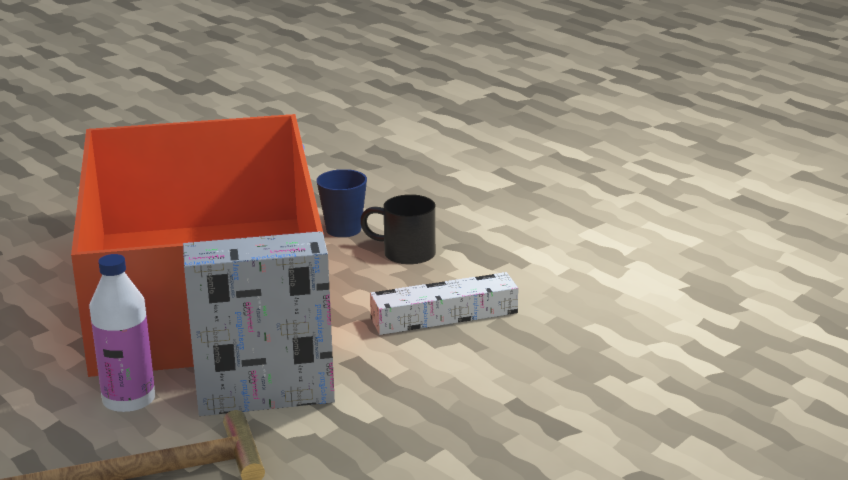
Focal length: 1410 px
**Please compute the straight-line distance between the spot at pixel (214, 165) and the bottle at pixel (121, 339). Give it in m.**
It comes to 0.50 meters.

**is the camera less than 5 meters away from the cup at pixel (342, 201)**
Yes.

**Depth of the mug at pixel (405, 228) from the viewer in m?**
The camera is 1.98 meters from the mug at pixel (405, 228).

